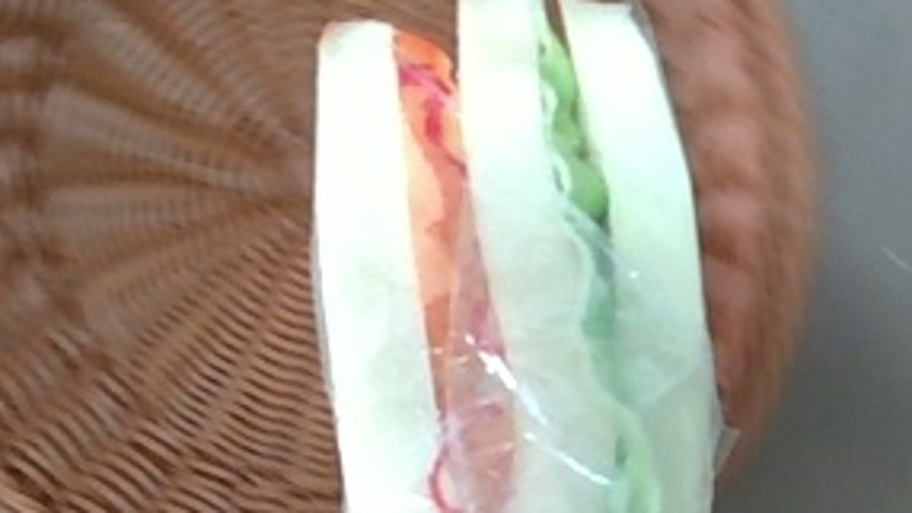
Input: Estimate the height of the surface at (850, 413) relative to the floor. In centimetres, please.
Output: 0
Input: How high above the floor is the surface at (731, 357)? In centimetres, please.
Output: 5
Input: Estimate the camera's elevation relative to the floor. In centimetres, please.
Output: 40
